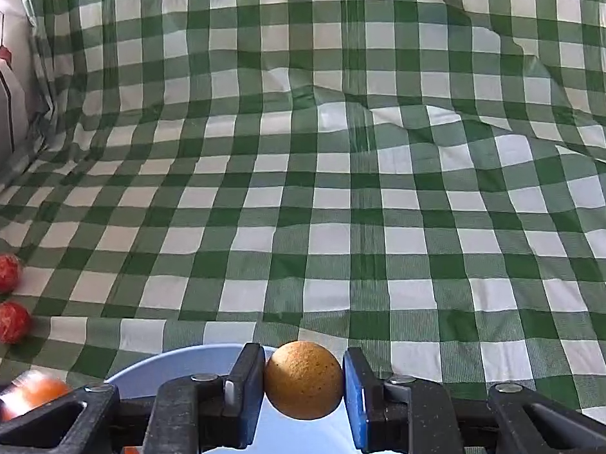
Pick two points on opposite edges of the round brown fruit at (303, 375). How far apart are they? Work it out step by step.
Real span ≈ 2.1 cm
Opposite edges: (303, 341), (303, 420)
Span in the image = 420 - 341 = 79 px
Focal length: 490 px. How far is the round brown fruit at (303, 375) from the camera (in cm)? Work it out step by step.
Distance from the camera = focal length · real span / span in the image = 490 · 2.1 / 79 = 13.0 cm
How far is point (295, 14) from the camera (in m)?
0.523
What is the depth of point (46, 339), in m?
0.318
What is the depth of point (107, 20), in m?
0.534
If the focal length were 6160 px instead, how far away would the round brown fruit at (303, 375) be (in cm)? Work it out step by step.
Distance from the camera = focal length · real span / span in the image = 6160 · 2.1 / 79 = 163.7 cm
